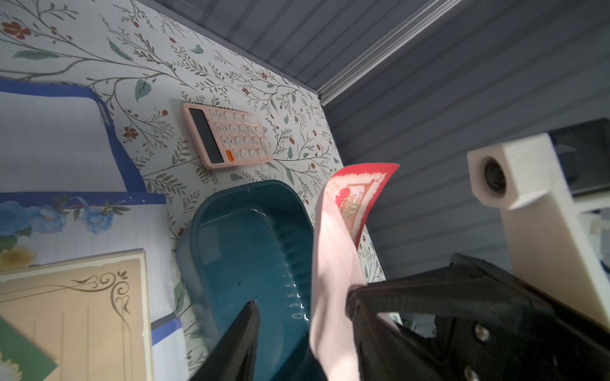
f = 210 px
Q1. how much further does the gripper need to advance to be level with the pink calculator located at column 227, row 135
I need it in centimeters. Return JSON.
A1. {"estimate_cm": 24.6}

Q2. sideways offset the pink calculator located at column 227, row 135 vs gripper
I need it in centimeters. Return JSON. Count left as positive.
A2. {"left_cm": 11.1}

